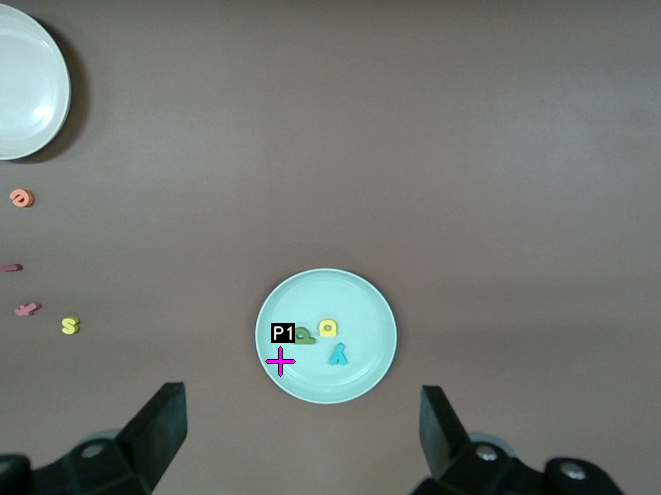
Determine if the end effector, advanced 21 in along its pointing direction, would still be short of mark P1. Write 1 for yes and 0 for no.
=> 0
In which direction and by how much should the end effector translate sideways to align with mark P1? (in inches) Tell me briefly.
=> 2.5 in to the left or so.
